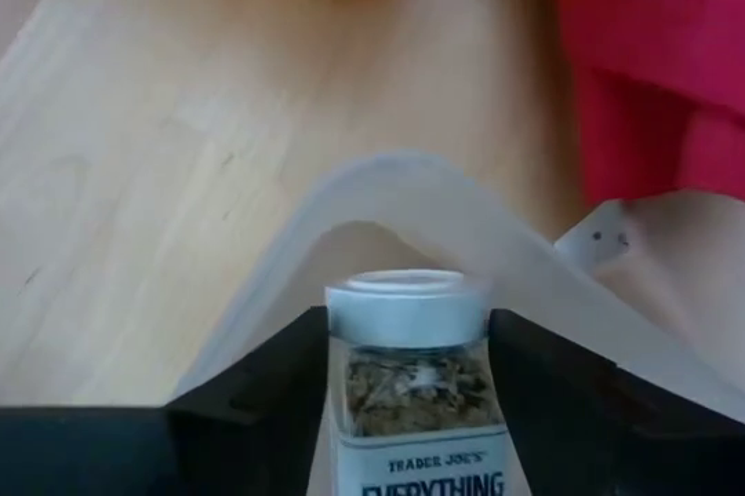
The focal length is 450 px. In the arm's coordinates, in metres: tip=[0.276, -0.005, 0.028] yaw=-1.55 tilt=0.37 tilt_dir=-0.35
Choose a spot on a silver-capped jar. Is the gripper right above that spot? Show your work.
Silver-capped jar: pixel (411, 361)
Spot straight below the gripper: (398, 330)
Error right in the picture ~ 0.000 m
Error up in the picture ~ -0.004 m
Picture right, in the arm's axes = (cos(yaw), sin(yaw)) = (cos(-1.55), sin(-1.55)) = (0.021, -1.000)
Picture up, in the arm's axes = (-sin(yaw), cos(yaw)) = (1.000, 0.021)
Move = error right * picture right + error up * picture up = 0.000 * (0.021, -1.000) + (-0.004) * (1.000, 0.021) = (-0.004, 0.000) m
Target = tip + move = (0.276, -0.005) + (-0.004, 0.000) = (0.272, -0.005) m
Length of the move = sqrt((-0.004)**2 + 0.000**2) = 0.004 m
Lined up (within 0.02 m)? 0.004 < 0.02, so yes
